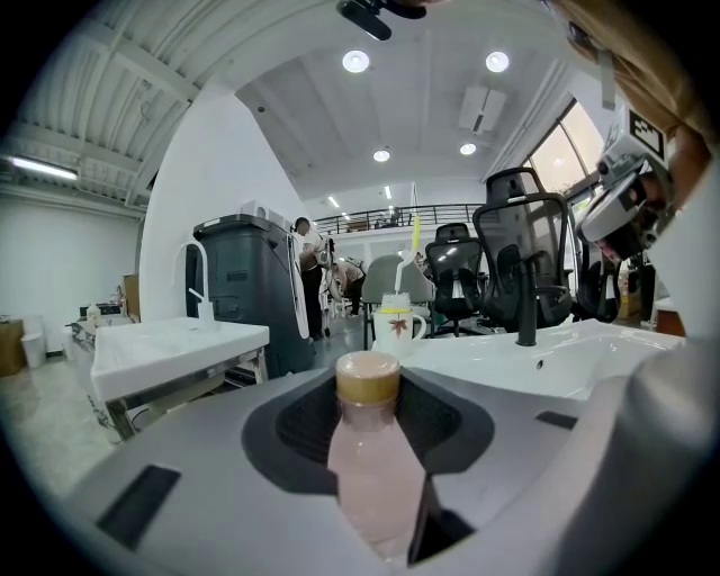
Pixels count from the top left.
Question: Tell me the distance between the camera and the tan round cap at (369, 377).
Answer: 0.086 metres

Question: How much more remote from the camera is the point at (479, 225) than the point at (398, 312)?
Answer: 0.532 metres

Question: Estimate the camera's range to the point at (403, 314).
Answer: 0.300 metres

Question: quick q: the point at (397, 203) under 5 metres from the cam?
Answer: No

